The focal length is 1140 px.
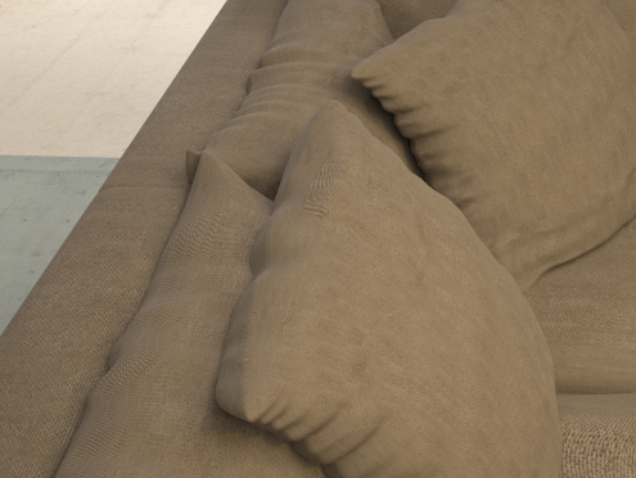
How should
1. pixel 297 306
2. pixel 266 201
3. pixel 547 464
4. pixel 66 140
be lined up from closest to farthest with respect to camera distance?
pixel 297 306 → pixel 547 464 → pixel 266 201 → pixel 66 140

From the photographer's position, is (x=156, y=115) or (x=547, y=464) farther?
(x=156, y=115)

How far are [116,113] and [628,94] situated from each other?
1563 mm

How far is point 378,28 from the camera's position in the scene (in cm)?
159

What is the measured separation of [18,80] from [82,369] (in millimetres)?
2073

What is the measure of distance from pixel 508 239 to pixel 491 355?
0.33 meters

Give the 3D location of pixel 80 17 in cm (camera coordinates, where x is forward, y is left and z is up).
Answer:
(331, 69, 64)

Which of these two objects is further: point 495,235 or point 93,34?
point 93,34

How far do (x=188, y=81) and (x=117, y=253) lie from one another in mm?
385

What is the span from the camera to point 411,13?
1.69 m

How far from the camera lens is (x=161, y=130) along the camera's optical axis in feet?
4.66

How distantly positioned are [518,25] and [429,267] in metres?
0.49

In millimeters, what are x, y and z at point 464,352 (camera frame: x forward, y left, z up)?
(1097, -139, -107)

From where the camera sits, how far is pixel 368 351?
1.03 metres

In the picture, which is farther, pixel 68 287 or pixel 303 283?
pixel 68 287

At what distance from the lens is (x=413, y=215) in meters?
1.18

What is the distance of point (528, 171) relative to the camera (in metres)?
1.44

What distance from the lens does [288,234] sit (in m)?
1.11

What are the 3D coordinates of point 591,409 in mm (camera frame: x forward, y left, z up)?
(1287, -305, -188)

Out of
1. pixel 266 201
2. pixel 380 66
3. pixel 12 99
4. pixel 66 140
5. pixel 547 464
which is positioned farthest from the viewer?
pixel 12 99

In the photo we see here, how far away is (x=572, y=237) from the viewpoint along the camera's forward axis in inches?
57.9

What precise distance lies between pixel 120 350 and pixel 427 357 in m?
0.28

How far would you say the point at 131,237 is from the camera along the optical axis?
1.24 m
